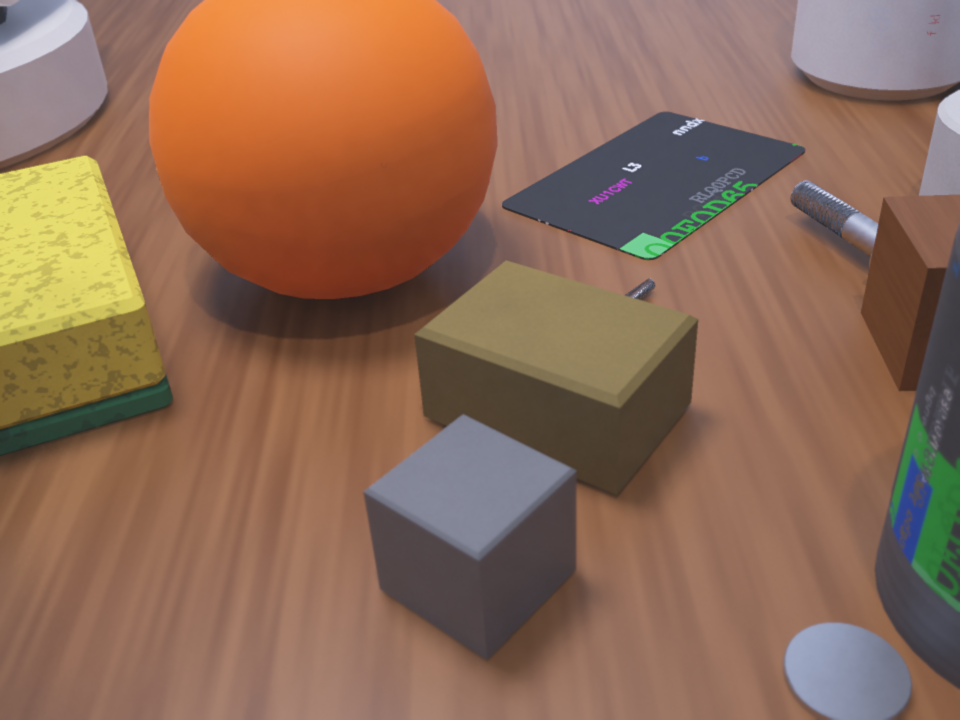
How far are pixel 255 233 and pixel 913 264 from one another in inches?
5.44

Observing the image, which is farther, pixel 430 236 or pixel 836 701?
pixel 430 236

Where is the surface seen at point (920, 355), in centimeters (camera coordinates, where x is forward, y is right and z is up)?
(21.0, 9.2, 0.1)

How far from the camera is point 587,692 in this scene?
0.522 feet

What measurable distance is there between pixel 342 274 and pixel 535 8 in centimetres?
26.3

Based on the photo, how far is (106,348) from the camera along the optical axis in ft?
0.692

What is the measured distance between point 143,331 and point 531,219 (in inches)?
4.68

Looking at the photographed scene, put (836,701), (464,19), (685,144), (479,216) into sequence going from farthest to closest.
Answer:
(464,19) → (685,144) → (479,216) → (836,701)

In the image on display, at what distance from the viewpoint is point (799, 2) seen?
35.0 cm

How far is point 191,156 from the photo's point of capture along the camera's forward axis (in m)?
0.217

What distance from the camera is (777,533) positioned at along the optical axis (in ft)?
0.604

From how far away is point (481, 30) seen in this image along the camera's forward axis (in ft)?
1.400

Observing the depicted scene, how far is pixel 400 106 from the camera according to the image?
8.36 inches

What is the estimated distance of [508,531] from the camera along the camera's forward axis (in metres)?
0.155

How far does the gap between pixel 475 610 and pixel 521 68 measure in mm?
275

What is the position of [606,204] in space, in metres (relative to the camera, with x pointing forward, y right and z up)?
(0.290, 0.037, 0.045)

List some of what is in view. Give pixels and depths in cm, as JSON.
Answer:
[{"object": "coin", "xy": [846, 674], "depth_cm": 15.7}, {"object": "card", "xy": [654, 183], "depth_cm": 30.0}]

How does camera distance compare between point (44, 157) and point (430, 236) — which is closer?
point (430, 236)
